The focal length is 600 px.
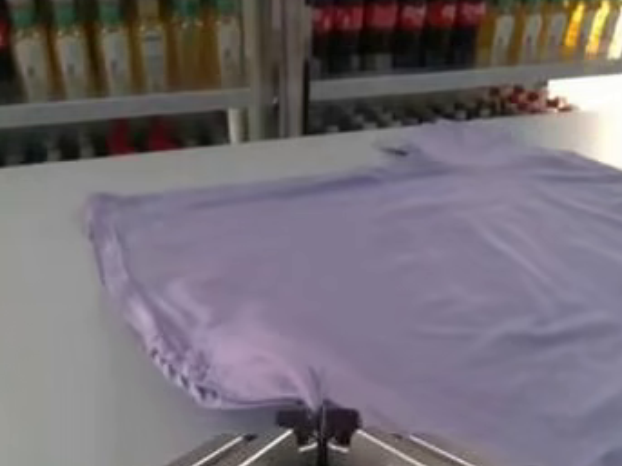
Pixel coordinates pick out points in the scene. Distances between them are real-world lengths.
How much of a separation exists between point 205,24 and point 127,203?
71.7 cm

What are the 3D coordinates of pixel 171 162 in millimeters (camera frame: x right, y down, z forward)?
(-154, -77, 656)

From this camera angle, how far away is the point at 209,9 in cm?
116.1

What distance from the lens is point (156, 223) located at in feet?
1.727

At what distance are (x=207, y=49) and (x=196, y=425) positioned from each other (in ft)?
3.224

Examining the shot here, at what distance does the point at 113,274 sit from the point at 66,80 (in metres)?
0.784

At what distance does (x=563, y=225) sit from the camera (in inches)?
21.79

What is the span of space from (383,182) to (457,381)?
0.298 meters

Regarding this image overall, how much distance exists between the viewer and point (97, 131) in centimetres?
131.4

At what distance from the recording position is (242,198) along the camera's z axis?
57.4cm

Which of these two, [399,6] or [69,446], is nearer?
[69,446]

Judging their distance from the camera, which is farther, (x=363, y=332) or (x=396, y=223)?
(x=396, y=223)

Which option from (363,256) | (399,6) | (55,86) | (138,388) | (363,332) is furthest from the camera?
(399,6)

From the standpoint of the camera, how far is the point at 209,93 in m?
1.182

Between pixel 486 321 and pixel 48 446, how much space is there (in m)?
0.288

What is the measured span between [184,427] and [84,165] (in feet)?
1.332

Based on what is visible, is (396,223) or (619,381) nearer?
(619,381)

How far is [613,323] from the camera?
1.376 feet

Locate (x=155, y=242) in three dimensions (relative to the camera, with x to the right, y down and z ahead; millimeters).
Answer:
(-132, 8, 497)

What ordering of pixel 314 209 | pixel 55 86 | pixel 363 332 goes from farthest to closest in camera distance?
1. pixel 55 86
2. pixel 314 209
3. pixel 363 332

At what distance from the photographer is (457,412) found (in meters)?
0.340

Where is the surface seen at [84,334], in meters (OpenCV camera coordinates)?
(-0.152, 0.068, 0.388)

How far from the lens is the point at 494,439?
1.054ft
